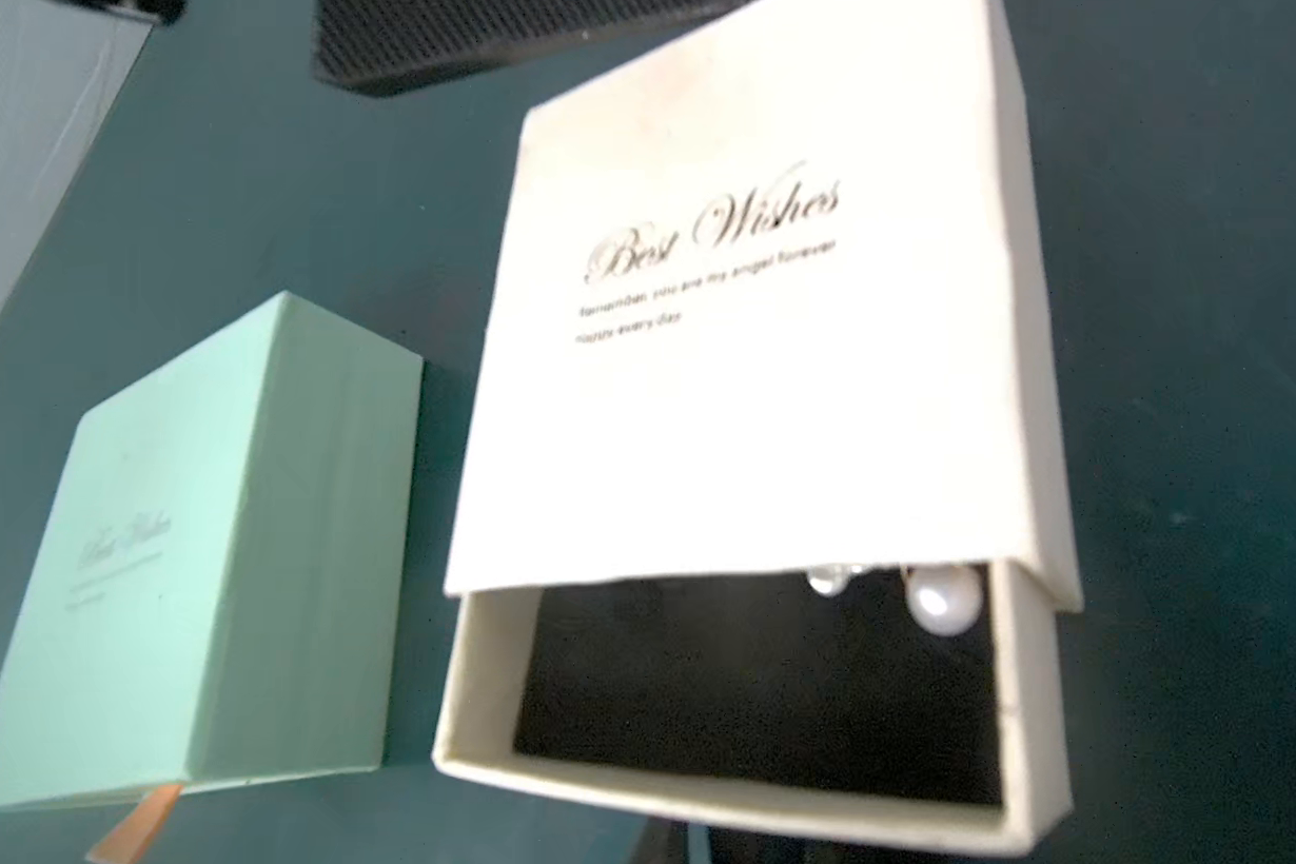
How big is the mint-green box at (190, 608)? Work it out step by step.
Real size ≈ 9.5 cm
Edge pixels: (172, 784), (219, 329)
Size in pixels = √((219 − 172)² + (784 − 329)²) = 457 px
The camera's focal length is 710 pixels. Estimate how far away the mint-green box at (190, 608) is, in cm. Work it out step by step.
Distance = focal length × real size ÷ size in pixels = 710 × 9.5 ÷ 457 = 14.8 cm
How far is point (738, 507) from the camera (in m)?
0.08
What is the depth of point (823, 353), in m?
0.09
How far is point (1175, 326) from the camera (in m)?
0.10
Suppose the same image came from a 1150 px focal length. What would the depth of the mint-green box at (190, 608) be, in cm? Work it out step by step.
Distance = focal length × real size ÷ size in pixels = 1150 × 9.5 ÷ 457 = 23.9 cm
